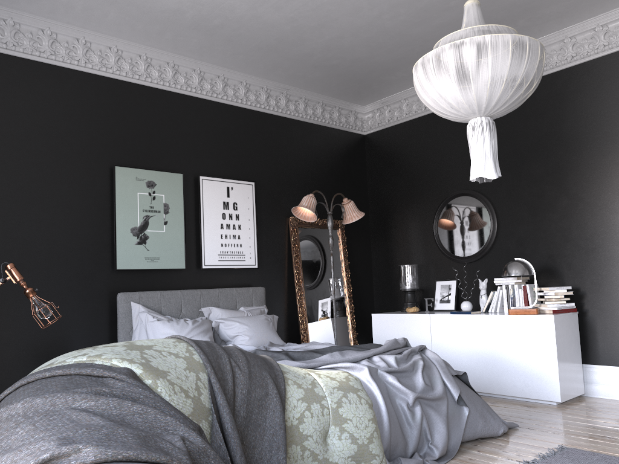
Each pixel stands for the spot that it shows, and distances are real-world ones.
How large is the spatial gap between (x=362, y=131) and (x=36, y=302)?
17.4 ft

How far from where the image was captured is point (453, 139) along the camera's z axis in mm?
6917

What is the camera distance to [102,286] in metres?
5.30

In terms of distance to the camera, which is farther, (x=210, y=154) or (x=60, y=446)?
(x=210, y=154)

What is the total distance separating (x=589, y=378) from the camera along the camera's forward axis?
5587 millimetres

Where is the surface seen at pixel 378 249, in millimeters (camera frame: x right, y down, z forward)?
(1004, 95, 7845)

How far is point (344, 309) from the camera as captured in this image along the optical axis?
7.28 metres

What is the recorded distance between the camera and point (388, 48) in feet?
19.8

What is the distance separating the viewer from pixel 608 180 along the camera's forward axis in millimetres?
5513

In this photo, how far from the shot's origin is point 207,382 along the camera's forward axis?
1351 mm

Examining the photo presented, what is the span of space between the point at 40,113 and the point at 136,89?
105cm

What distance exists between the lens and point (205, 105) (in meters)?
6.28

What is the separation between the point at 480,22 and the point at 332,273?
3.69 m

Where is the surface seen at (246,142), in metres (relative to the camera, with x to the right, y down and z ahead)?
(-0.78, -1.24, 6.62)

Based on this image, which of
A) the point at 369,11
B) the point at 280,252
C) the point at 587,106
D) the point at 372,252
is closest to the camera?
the point at 369,11

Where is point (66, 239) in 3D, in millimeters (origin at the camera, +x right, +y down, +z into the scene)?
(-2317, -30, 5117)

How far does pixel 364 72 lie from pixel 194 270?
320 centimetres

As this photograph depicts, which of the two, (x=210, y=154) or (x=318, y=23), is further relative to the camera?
(x=210, y=154)

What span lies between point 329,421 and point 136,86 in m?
5.01

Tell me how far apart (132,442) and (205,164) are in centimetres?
563

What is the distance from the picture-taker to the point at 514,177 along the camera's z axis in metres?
6.28

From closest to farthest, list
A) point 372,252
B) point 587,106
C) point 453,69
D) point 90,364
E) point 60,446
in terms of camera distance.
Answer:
1. point 60,446
2. point 90,364
3. point 453,69
4. point 587,106
5. point 372,252

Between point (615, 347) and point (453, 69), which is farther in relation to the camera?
point (615, 347)
